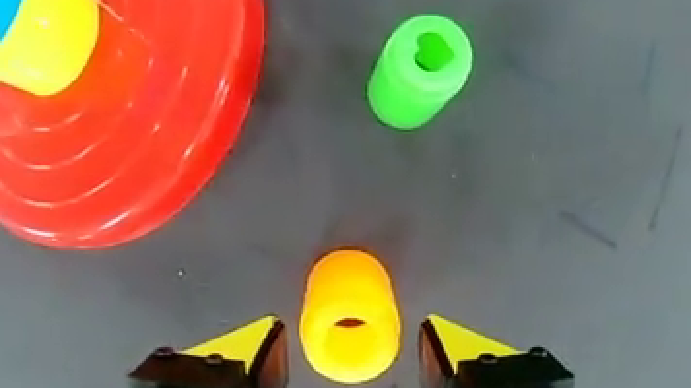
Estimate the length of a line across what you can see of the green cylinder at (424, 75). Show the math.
True span ≈ 2.3 cm
Edge pixels: (381, 54), (457, 92)
Span in pixels = √((457 - 381)² + (92 - 54)²) = 85 px
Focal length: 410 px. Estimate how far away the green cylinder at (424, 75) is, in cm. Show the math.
Distance from the camera = focal length × true span / span in pixels = 410 × 2.3 / 85 = 11.1 cm
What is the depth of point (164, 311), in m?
0.152
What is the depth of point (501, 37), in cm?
16.2
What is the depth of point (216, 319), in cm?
15.4
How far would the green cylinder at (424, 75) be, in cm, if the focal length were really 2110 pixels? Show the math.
Distance from the camera = focal length × true span / span in pixels = 2110 × 2.3 / 85 = 57.1 cm
